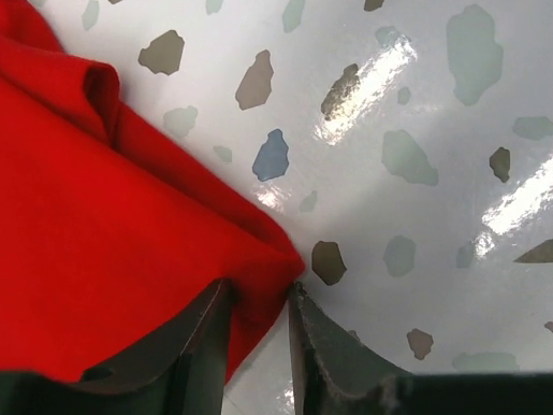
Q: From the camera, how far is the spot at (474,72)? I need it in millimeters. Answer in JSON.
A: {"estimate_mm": 126}
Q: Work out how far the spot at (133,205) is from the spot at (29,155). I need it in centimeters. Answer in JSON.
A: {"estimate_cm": 4.3}
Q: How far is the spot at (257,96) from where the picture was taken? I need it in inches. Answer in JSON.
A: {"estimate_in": 5.8}
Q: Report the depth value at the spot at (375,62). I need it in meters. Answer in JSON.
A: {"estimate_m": 0.134}
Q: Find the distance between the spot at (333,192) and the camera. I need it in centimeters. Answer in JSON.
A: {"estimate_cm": 14.4}
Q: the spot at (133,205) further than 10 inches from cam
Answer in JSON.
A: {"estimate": false}
